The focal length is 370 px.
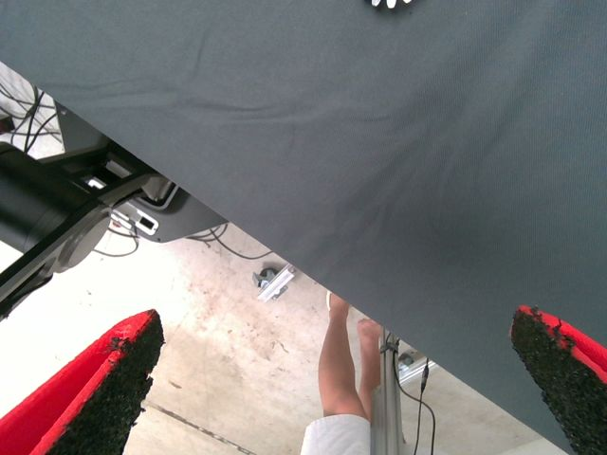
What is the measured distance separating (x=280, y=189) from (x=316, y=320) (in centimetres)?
147.1

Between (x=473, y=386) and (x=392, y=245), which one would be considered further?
(x=473, y=386)

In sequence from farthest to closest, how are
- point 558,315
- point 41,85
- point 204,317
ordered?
point 204,317
point 558,315
point 41,85

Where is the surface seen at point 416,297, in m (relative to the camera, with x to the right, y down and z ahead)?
(0.093, 0.053, 0.305)

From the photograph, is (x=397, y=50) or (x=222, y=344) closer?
(x=397, y=50)

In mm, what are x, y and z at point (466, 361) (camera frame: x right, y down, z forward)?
(148, 118, 335)

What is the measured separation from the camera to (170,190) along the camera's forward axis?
3.150 feet

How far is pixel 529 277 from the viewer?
0.279 metres

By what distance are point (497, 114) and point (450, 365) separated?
0.230m

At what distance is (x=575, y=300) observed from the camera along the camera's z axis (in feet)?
0.934

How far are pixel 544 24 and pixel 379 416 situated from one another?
3.339ft

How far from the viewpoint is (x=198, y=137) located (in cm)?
25.9

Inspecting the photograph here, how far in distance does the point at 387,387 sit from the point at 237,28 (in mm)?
1037

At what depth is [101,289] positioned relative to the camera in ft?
5.890

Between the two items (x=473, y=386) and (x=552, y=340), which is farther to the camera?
(x=473, y=386)

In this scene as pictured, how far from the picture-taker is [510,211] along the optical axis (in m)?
0.253

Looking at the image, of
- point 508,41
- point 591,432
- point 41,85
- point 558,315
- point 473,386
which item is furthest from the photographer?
point 473,386

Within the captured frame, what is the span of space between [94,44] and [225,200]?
0.132 metres

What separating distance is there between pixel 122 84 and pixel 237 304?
152.5 centimetres

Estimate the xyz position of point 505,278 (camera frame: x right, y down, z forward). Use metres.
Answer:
(0.156, 0.035, 0.283)

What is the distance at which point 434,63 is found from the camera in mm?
212

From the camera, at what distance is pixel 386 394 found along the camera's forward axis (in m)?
1.031

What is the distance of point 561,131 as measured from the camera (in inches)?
8.70
